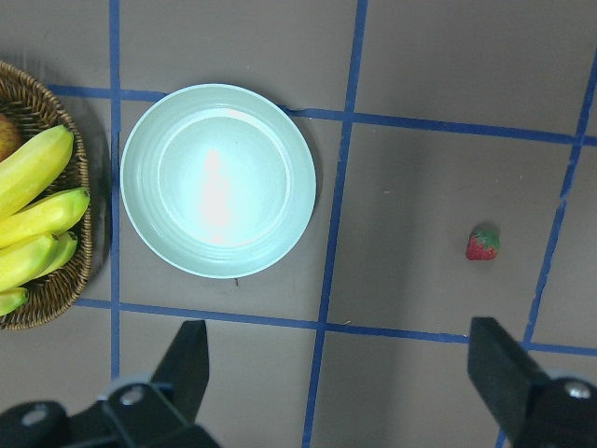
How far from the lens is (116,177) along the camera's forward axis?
18.17 inches

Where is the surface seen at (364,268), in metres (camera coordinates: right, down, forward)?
(0.065, 0.051, 0.483)

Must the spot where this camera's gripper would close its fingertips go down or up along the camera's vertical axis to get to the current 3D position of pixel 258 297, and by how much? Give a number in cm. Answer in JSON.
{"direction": "down", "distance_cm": 4.6}

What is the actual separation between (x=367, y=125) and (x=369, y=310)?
8.08 inches

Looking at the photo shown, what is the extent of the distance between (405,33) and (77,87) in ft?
1.084

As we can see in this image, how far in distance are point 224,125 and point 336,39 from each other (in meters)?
0.139

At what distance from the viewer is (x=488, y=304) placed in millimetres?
493

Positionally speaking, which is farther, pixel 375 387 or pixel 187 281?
pixel 375 387

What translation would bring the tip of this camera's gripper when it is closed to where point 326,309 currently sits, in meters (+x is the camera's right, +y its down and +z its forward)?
(0.011, 0.060, 0.337)

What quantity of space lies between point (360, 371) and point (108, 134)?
0.383 m

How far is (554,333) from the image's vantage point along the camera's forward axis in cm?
50.2

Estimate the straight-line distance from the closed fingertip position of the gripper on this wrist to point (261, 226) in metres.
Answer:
0.312

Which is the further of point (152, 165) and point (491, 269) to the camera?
point (491, 269)

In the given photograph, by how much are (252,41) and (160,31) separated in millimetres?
90

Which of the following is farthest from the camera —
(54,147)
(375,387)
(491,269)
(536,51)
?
(375,387)

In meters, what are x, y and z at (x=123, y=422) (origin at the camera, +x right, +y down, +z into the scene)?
(-0.038, 0.041, 0.090)

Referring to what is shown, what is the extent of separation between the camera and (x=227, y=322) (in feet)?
1.647

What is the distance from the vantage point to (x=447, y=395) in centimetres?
52.3

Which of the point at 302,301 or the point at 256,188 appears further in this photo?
the point at 302,301

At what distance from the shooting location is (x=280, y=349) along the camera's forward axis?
510 mm

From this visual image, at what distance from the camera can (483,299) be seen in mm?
492

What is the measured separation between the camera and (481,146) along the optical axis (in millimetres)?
449

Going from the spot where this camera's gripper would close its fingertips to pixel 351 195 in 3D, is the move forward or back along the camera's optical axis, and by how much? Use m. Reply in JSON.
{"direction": "forward", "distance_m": 0.304}

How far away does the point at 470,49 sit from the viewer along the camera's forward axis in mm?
427

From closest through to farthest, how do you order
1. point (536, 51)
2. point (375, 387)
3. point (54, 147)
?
point (54, 147) → point (536, 51) → point (375, 387)

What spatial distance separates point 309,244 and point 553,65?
0.996ft

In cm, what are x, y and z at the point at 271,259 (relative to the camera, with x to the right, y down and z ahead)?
(-3.5, 3.9, 45.5)
